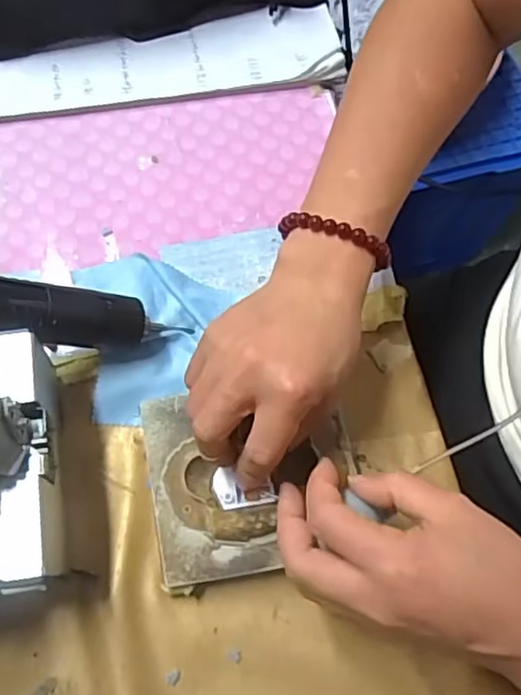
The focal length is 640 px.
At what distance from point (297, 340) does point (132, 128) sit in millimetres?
259

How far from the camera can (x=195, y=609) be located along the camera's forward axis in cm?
36.2

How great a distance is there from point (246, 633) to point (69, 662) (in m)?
0.098

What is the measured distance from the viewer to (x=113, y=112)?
1.561 feet

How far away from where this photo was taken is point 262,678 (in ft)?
1.174

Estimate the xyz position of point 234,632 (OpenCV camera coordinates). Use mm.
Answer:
(-17, 156, 362)

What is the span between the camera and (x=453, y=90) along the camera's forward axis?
1.150ft

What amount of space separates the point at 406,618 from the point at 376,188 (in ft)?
0.671

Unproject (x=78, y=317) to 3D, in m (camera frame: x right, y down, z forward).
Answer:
(-0.107, -0.018, 0.357)

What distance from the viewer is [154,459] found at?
36.5 centimetres

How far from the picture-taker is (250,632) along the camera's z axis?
364 mm

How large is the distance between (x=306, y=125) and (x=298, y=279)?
0.671 feet

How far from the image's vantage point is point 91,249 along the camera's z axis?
434 millimetres

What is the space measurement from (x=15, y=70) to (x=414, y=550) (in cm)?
45.5

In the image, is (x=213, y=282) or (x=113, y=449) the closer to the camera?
(x=113, y=449)

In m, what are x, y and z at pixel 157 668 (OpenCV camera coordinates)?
(-0.058, 0.173, 0.349)

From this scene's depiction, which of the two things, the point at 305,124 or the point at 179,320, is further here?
the point at 305,124

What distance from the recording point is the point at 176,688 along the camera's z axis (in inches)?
13.70

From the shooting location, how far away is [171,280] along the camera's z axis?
418 mm

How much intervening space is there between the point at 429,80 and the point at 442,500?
21.5 cm

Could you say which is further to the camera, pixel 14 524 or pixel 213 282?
pixel 213 282

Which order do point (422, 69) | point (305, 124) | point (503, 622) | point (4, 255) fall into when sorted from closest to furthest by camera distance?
1. point (503, 622)
2. point (422, 69)
3. point (4, 255)
4. point (305, 124)

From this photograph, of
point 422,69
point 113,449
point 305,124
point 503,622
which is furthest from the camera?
point 305,124
